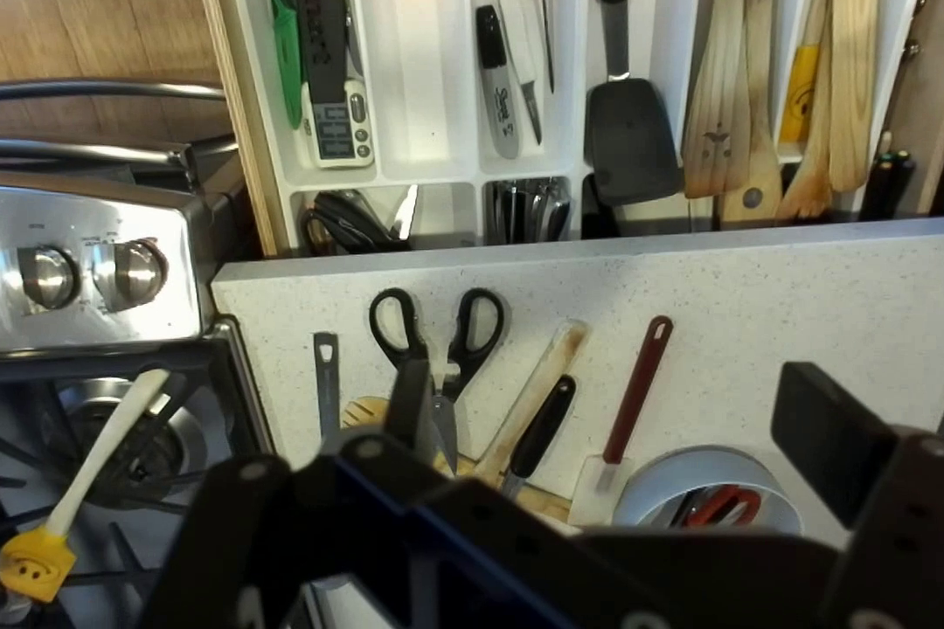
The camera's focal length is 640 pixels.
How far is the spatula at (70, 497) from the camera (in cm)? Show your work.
Physical span: about 21.9 cm
Edge pixels: (17, 591), (142, 373)
Apparent span = sqrt((142 - 17)^2 + (591 - 373)^2) = 251 px
Depth = focal length * physical span / apparent span = 640 * 21.9 / 251 = 55.8 cm
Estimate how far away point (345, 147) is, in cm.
61.9
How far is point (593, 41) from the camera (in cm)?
58.6
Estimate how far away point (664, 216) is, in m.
0.66
